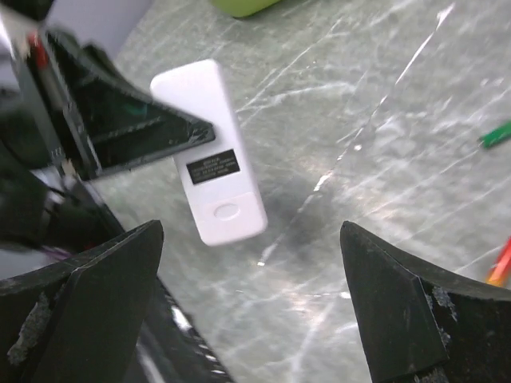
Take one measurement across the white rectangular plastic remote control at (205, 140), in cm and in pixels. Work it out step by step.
True span ≈ 13.2 cm
Opposite edges: (181, 67), (238, 240)
Span in pixels = √((238 − 181)² + (240 − 67)²) = 182 px
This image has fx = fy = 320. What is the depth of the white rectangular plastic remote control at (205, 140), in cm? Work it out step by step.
Distance from the camera = focal length × true span ÷ span in pixels = 320 × 13.2 ÷ 182 = 23.2 cm
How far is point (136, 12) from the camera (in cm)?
60.7
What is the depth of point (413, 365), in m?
0.08
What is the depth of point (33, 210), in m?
0.36
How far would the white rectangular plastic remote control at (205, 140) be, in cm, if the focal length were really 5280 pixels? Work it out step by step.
Distance from the camera = focal length × true span ÷ span in pixels = 5280 × 13.2 ÷ 182 = 382.9 cm
